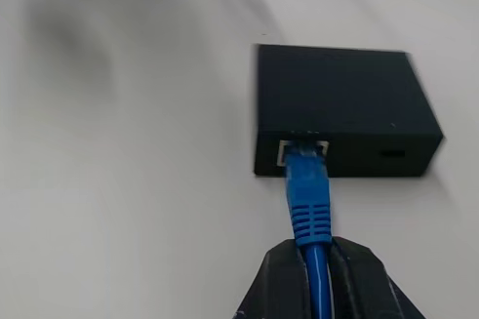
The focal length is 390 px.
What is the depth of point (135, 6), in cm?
17.3
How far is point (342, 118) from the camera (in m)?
0.109
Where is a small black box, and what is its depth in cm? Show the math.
Location: (376, 109)
Opposite edges: (258, 110), (433, 114)
Apparent size = sqrt((433 - 258)^2 + (114 - 110)^2) = 175 px
Actual size: about 5.1 cm
Distance from the camera = focal length * actual size / apparent size = 390 * 5.1 / 175 = 11.4 cm
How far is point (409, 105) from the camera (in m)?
0.114
